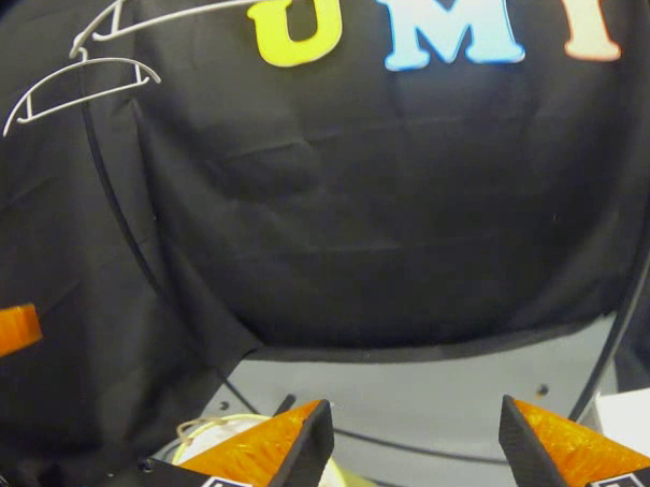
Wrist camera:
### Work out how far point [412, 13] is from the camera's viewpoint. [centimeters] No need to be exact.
around 69 cm

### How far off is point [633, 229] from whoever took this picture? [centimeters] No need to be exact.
around 73 cm

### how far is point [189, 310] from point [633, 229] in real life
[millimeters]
around 1680 mm

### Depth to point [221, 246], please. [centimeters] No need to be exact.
around 125 cm

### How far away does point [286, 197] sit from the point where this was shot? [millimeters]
around 1083 mm

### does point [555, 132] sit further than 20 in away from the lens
yes

